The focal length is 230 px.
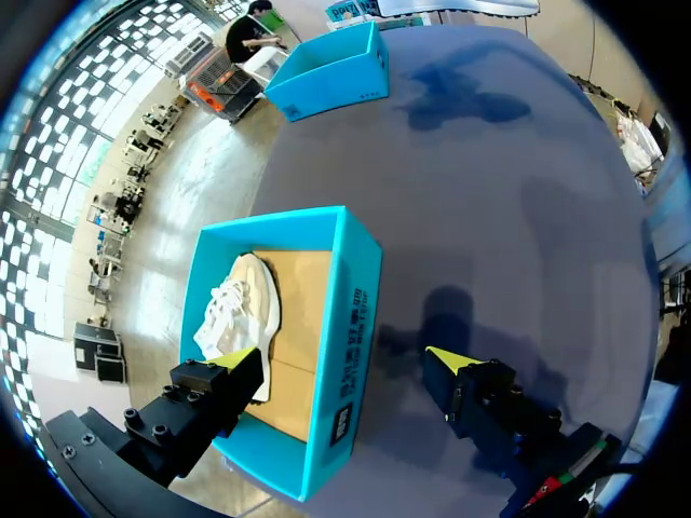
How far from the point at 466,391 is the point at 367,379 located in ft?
0.901

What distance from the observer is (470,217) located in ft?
1.028

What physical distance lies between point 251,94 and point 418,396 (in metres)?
3.709

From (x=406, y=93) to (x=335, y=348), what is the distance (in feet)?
1.893

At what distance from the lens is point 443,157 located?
1.171 feet

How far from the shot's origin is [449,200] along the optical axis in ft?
1.095

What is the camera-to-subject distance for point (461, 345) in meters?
0.274

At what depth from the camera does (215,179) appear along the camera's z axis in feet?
7.492

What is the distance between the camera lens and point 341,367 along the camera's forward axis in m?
0.238

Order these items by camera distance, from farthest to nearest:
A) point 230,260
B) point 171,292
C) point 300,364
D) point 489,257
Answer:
1. point 171,292
2. point 230,260
3. point 300,364
4. point 489,257

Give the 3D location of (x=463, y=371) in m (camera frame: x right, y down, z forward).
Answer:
(0.050, 0.045, 0.078)

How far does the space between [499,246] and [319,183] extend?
0.361m

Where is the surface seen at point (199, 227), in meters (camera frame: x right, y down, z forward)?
(-1.600, -0.412, 2.143)

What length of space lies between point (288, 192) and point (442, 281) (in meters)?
0.370

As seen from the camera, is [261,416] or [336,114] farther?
[336,114]

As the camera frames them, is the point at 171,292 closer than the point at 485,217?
No

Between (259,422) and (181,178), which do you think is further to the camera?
(181,178)

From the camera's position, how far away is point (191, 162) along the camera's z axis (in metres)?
2.955

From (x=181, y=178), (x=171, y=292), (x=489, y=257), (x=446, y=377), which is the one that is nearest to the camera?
(x=446, y=377)

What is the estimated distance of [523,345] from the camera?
233 millimetres

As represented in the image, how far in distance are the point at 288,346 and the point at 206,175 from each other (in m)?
2.990

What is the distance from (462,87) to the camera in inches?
14.76

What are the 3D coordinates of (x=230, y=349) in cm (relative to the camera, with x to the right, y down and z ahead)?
(-17.7, 13.3, 30.9)
